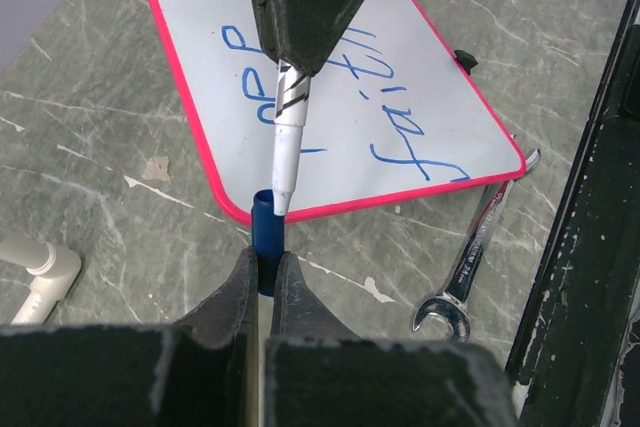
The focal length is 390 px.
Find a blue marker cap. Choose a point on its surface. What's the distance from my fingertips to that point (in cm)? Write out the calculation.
Where the fingertips would meet: at (274, 261), depth ~ 14.9 cm
Blue marker cap: at (267, 222), depth ~ 13.3 cm
Ahead = object depth - fingertip depth = 13.3 - 14.9 = -1.6 cm
Right of the fingertips ~ -0.2 cm
Down from the fingertips ~ -1.5 cm
Distance = sqrt(ahead**2 + right**2 + down**2) = sqrt((-1.6)**2 + (-0.2)**2 + (-1.5)**2) = 2.2 cm
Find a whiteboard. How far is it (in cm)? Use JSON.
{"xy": [408, 140], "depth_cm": 30.1}
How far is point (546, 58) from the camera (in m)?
0.411
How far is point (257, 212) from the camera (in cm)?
13.3
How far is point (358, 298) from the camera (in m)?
0.357
